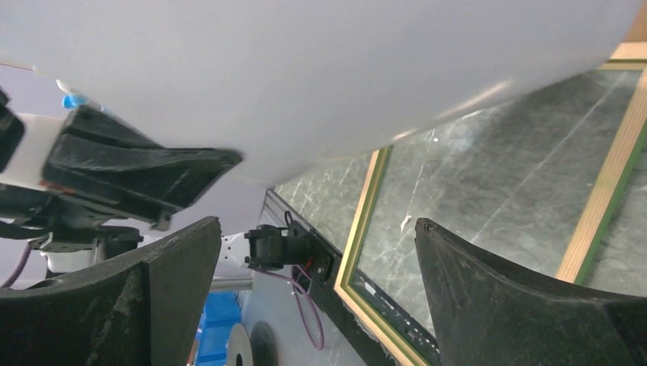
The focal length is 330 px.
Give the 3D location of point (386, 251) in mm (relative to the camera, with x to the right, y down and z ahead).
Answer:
(94, 115, 545)

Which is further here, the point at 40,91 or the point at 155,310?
the point at 40,91

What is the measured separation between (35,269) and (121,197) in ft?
2.542

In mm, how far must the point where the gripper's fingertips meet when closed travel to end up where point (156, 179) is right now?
168

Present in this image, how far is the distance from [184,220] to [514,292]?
3.048ft

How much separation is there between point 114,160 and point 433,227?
22.3 centimetres

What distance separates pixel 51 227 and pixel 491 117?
0.493 m

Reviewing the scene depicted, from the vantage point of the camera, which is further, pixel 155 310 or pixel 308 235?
pixel 308 235

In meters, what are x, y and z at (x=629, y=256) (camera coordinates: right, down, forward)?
(0.265, 0.066, 0.290)

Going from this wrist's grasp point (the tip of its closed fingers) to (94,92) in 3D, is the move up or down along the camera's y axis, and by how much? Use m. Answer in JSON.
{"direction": "up", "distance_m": 0.068}

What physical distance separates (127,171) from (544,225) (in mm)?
396

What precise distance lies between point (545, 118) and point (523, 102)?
3.4cm

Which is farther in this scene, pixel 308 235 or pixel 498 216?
pixel 308 235

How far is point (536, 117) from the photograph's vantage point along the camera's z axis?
1.212ft

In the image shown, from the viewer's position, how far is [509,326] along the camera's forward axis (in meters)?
0.071

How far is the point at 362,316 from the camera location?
0.543 metres

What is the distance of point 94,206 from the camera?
0.250 metres

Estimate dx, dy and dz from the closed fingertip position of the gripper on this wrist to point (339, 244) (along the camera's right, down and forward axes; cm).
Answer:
(2.6, 10.6, 50.8)

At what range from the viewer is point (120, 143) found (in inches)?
9.44

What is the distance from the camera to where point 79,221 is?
310 millimetres

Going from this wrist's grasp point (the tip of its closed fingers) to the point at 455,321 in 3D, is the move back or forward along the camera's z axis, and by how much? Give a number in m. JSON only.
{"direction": "back", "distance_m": 0.048}

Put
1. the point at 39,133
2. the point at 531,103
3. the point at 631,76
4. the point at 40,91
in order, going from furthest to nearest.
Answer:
the point at 40,91 → the point at 531,103 → the point at 631,76 → the point at 39,133

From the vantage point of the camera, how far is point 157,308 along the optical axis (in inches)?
3.73

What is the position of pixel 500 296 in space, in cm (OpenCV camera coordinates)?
(3.9, 2.6, 7.5)

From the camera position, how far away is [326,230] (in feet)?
2.305

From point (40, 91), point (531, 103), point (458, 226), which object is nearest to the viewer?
point (531, 103)

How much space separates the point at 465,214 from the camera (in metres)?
0.431
